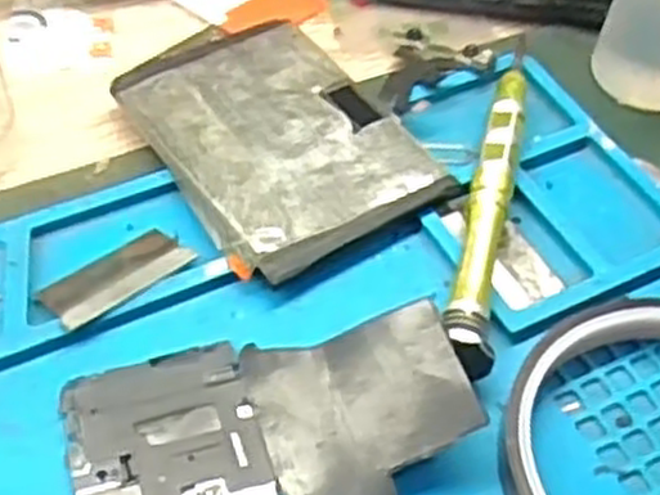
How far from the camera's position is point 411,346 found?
22.8cm

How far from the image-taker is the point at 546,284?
261mm

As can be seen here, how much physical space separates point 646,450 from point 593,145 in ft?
0.32

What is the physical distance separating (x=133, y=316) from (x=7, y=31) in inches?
4.97

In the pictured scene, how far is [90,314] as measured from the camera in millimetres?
235

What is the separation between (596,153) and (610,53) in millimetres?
42

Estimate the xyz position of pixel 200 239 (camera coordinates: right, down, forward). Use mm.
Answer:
(-35, -2, 258)

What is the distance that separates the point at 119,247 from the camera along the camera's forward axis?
0.26 metres

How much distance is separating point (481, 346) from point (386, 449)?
0.110 ft

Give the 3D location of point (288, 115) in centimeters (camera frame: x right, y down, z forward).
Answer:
(-1.2, -3.8, 27.8)

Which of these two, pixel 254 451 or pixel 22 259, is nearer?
pixel 254 451

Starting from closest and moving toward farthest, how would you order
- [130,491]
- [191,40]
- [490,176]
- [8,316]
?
1. [130,491]
2. [8,316]
3. [490,176]
4. [191,40]

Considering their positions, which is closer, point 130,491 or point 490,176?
point 130,491

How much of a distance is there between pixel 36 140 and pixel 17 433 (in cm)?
9.9

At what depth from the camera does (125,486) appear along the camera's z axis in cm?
21.1

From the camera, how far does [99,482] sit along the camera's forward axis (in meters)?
0.21

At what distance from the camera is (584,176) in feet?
0.94

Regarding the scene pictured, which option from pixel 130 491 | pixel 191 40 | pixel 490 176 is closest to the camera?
pixel 130 491

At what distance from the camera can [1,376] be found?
0.747 feet

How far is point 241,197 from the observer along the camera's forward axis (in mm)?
255

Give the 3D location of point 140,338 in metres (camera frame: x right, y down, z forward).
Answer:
(-0.046, 0.022, 0.237)

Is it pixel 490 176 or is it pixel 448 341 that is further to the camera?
pixel 490 176

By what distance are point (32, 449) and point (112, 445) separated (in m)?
0.02
